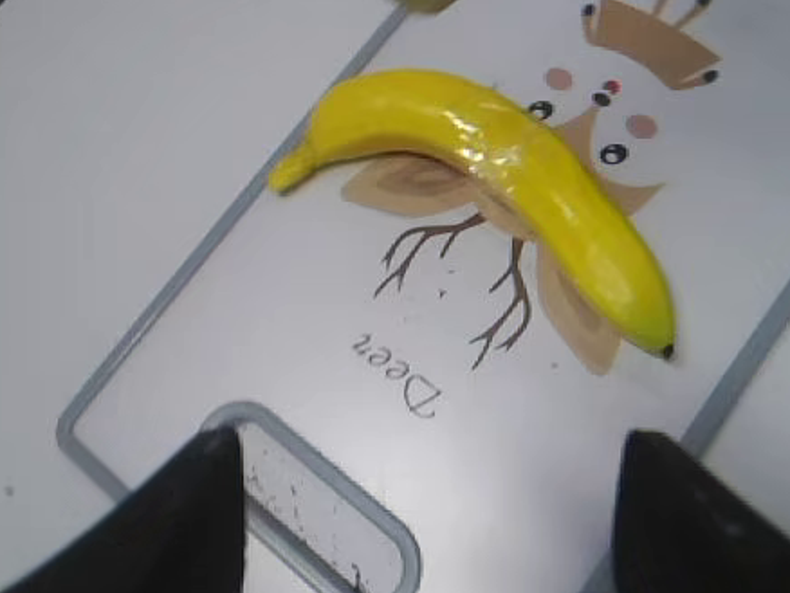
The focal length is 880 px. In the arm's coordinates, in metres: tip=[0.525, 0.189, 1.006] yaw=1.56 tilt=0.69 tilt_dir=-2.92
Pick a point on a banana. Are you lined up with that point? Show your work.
Banana: pixel (439, 116)
Going straight down, the gripper lands at: (529, 534)
Gap right in the picture ≈ -0.029 m
Gap up in the picture ≈ 0.159 m
Picture right, in the arm's axes = (cos(yaw), sin(yaw)) = (cos(1.56), sin(1.56)) = (0.011, 1.000)
Picture up, in the arm's axes = (-sin(yaw), cos(yaw)) = (-1.000, 0.011)
Move = gap right × picture right + gap up × picture up = -0.029 × (0.011, 1.000) + 0.159 × (-1.000, 0.011) = (-0.159, -0.027) m
Goal = tip + move = (0.525, 0.189) + (-0.159, -0.027) = (0.366, 0.162) m
Distance to move = √((-0.159)² + (-0.027)²) = 0.161 m
Lined up (within 0.02 m)? 0.161 ≥ 0.02, so no
